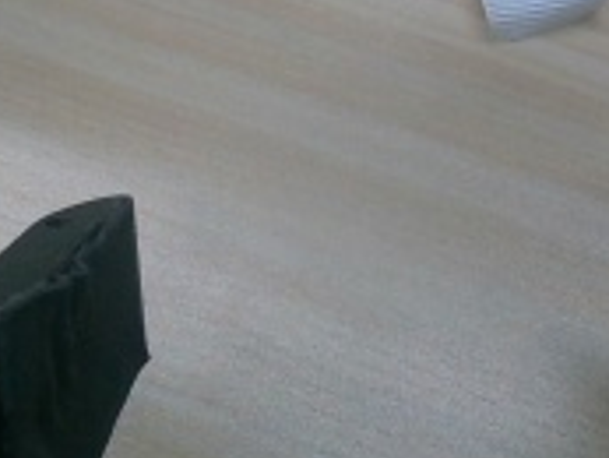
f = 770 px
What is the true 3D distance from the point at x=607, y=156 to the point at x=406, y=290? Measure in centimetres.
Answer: 4.5 cm.
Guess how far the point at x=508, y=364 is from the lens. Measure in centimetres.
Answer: 11.9 cm.
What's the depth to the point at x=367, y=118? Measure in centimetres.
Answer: 14.0 cm.
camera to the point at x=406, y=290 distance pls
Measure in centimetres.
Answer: 12.5 cm.
